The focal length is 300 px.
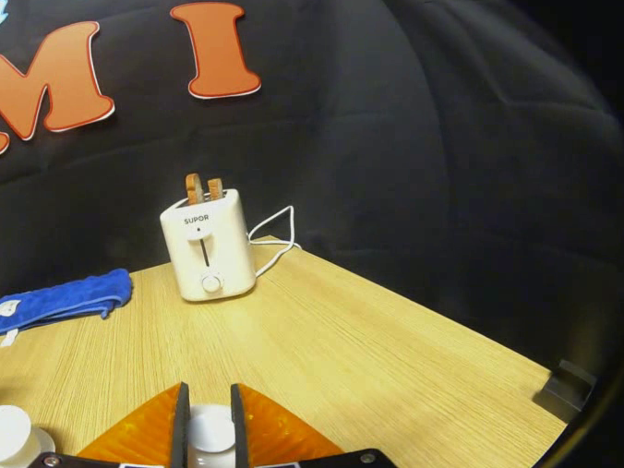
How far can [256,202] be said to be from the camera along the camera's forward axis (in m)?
0.692

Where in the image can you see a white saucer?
(30, 458)

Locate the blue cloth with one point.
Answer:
[62, 298]

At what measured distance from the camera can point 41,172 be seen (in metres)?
0.416

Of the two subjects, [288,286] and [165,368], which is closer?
[165,368]

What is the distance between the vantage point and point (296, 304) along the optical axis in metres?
0.402

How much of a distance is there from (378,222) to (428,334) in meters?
0.418

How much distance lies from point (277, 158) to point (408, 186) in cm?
30.9

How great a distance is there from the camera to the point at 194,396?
22.7 cm

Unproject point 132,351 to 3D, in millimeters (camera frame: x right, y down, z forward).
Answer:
(-221, 175, 302)

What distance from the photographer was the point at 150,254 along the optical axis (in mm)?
602

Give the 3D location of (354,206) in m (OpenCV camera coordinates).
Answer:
(0.105, -0.074, 0.701)

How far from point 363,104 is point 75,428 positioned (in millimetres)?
793

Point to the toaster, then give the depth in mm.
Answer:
[207, 244], 404 mm

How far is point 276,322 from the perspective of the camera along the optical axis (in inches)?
14.16

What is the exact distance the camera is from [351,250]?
733 mm

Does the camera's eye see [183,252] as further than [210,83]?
No

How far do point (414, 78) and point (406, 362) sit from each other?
2.005 ft

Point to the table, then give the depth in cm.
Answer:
[351, 352], 28.6 cm

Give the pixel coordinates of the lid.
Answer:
(210, 430)

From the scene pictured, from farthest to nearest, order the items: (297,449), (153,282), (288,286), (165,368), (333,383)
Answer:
(153,282), (288,286), (165,368), (333,383), (297,449)

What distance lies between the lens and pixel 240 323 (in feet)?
1.196
